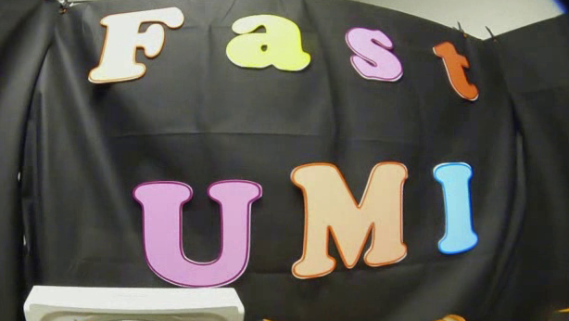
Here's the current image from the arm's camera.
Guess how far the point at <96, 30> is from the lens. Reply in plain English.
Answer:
About 73.0 cm.
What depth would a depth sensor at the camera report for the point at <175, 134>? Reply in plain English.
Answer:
About 68.0 cm.
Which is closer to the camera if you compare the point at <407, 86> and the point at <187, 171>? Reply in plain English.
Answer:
Looks like the point at <187, 171>.
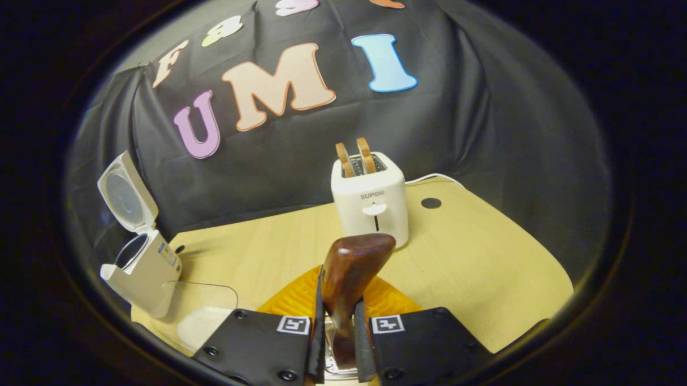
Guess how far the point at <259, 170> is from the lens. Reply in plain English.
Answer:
About 62.8 cm.
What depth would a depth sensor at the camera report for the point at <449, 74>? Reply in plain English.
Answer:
About 43.7 cm.
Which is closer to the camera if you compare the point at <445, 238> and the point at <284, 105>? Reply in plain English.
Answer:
Looks like the point at <445, 238>.
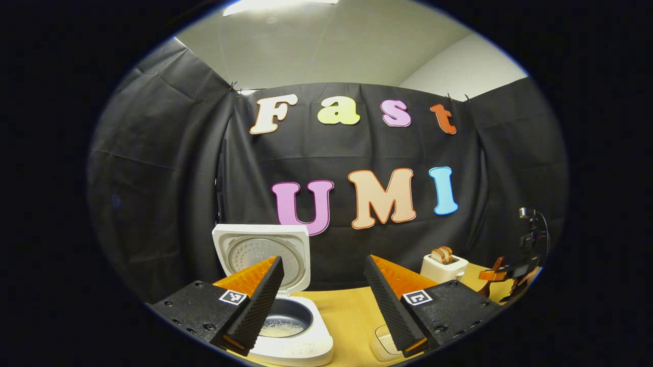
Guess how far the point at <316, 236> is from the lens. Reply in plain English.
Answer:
About 71.5 cm.
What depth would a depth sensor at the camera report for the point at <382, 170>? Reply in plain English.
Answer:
About 73.2 cm.
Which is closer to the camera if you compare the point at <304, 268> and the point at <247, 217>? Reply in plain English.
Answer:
Looks like the point at <304, 268>.
